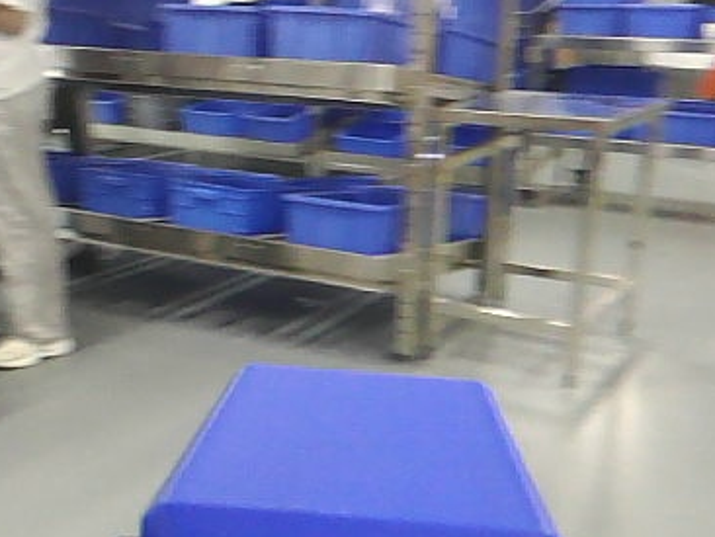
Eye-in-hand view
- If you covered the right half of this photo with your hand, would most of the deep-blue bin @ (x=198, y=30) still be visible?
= yes
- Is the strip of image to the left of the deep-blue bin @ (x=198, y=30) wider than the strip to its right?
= no
